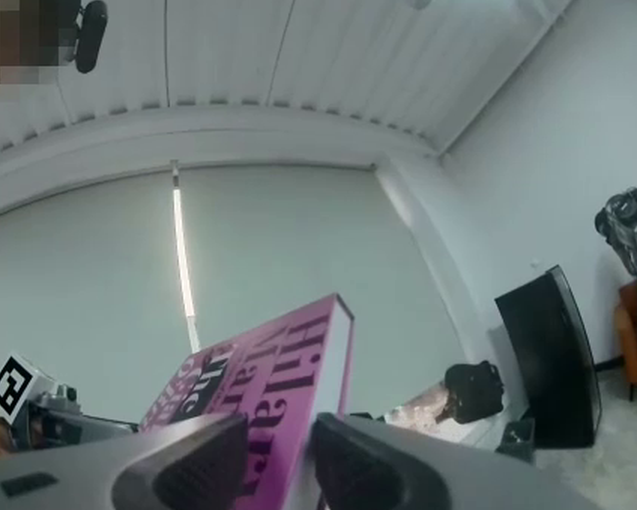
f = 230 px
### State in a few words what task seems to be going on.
Picking up or moving a book.

### Say which is nearer to the lens: point (409, 417) or point (400, 268).
point (409, 417)

### What distance separates point (392, 376) from the book at pixel (272, 393)? (in feet) No need to be exact.
approximately 5 feet

### Which one is farther, camera-wise: point (377, 370) or the book at pixel (272, 393)?
point (377, 370)

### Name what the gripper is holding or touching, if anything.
A pink book.

### Which is closer to where the photo was taken from, point (326, 227) or point (328, 394)?
point (328, 394)

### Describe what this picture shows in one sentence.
A gripper with dark fingertips is at a pink book in a room with pale window blinds, a white ridged ceiling and a black screen on the right.

